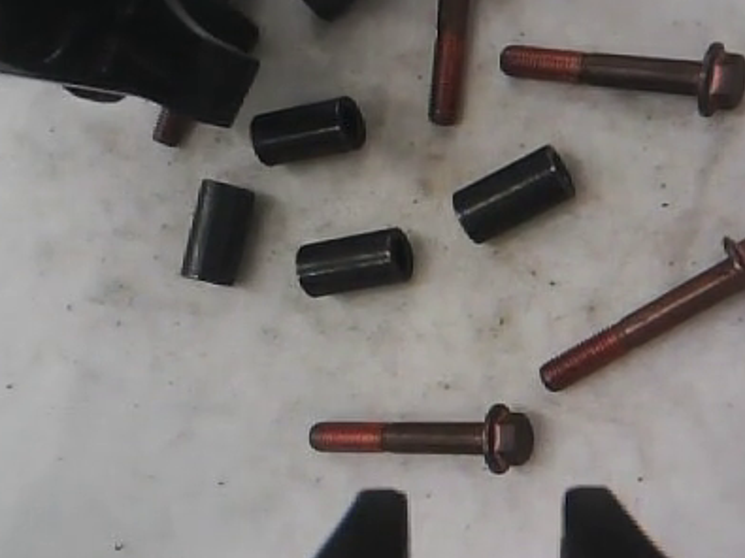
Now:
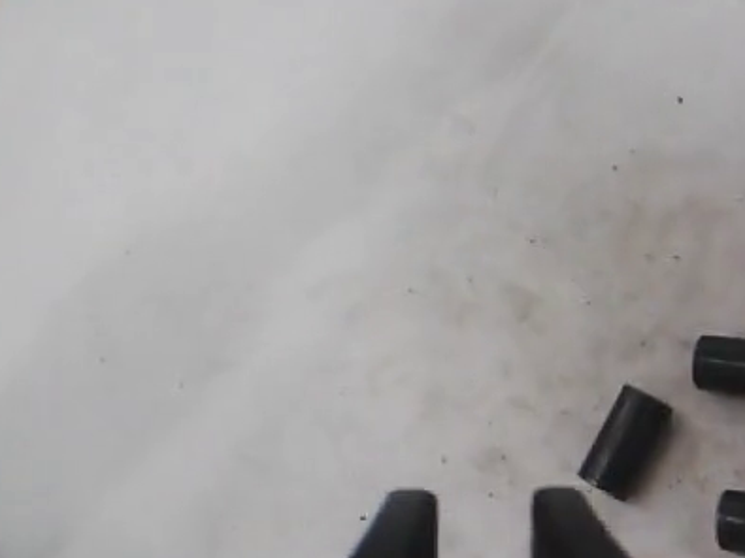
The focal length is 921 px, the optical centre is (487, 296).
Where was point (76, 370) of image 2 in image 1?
out of view
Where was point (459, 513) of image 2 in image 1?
[95, 349]
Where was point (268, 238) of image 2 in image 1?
out of view
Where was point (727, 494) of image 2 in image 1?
[302, 249]
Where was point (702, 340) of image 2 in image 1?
[256, 120]
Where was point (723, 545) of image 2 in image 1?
[312, 293]
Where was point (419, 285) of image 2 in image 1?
[6, 149]
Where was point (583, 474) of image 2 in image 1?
[185, 272]
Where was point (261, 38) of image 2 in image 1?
out of view
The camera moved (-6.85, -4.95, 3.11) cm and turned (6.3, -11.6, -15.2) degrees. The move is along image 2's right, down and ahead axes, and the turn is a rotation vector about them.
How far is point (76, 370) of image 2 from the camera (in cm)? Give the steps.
Same point in image 1: out of view, so can't triangulate
Depth by eye ~ 45.6 cm
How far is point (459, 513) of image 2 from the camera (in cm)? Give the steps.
Same point in image 1: (95, 349)
Lens distortion: small
Without the rotation = (95, 349) rotated by (-6.3, 11.6, 15.2) degrees = (284, 369)
Disparity in x = 284 - 459 = -175 px
Pixels from centre = 284 - 487 = -203 px
Depth = (focal length * move right - pixels from centre * move ahead) / disparity = (921 * (-6.85) - (-203) * 3.11) / (-175) = (-6308.85 - (-631.33)) / (-175) = -5677.52 / (-175) = 32.4 cm
